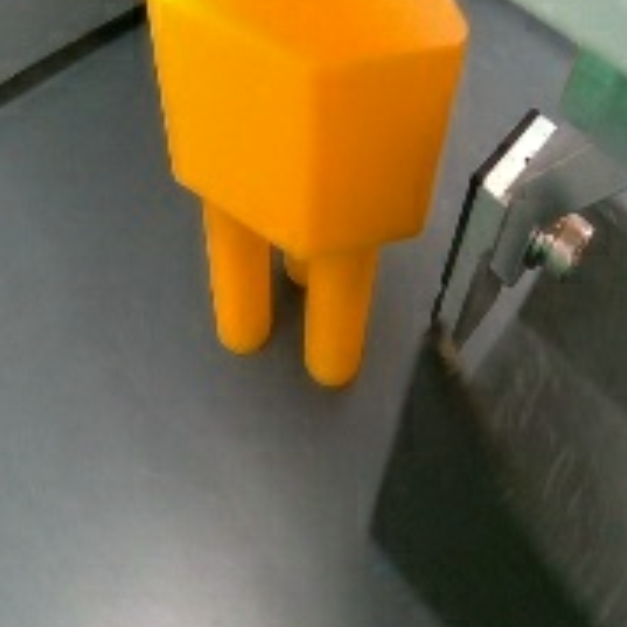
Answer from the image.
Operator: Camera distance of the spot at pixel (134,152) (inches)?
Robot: 8.9 inches, roughly.
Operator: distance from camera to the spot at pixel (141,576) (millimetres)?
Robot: Its depth is about 152 millimetres.
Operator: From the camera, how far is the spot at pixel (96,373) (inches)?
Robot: It's roughly 7.1 inches from the lens.
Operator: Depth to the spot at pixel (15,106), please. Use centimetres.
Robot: Depth: 23.6 centimetres.
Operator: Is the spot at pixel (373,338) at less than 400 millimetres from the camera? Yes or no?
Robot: yes
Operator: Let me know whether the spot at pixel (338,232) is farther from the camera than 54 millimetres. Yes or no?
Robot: yes
